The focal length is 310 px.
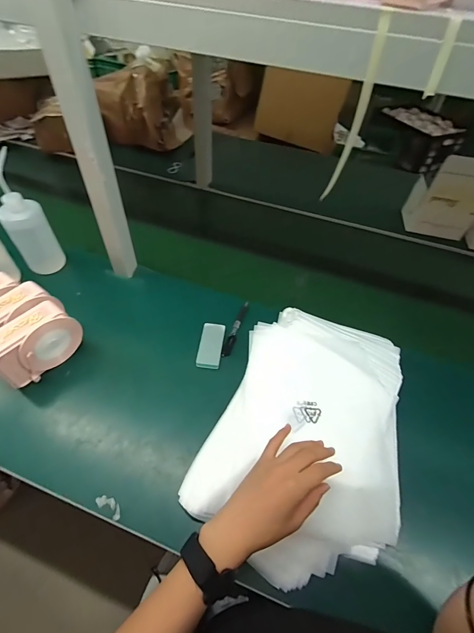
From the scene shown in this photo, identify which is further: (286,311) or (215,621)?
(286,311)

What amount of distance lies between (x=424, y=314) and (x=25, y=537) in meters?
1.410

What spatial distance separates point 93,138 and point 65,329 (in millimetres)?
306

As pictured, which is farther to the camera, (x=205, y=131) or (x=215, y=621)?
(x=205, y=131)

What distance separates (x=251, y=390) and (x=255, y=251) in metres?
0.427

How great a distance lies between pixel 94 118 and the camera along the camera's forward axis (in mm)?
462

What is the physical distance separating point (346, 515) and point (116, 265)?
0.609 m

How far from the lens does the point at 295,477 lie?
318 mm

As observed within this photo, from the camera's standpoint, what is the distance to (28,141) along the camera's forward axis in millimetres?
1074

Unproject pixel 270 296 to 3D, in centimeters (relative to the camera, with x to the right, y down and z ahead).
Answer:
(8.9, -5.0, 80.7)

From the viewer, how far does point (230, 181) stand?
4.224ft

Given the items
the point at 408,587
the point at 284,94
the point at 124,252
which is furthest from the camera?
the point at 284,94

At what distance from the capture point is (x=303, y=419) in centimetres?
45.2

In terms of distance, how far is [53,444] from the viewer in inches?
30.65

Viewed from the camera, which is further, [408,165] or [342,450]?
[408,165]

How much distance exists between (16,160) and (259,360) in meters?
1.167

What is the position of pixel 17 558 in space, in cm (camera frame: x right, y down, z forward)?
(-70.8, 78.0, 96.7)

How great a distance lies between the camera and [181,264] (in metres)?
0.892

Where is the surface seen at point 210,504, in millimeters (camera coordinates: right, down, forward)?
(-34, 248, 399)

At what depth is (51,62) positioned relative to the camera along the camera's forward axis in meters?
0.407

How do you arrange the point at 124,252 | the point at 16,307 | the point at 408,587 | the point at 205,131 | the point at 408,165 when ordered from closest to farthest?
1. the point at 408,587
2. the point at 16,307
3. the point at 124,252
4. the point at 205,131
5. the point at 408,165

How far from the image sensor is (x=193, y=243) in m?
0.878

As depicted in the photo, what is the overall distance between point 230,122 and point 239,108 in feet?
0.247
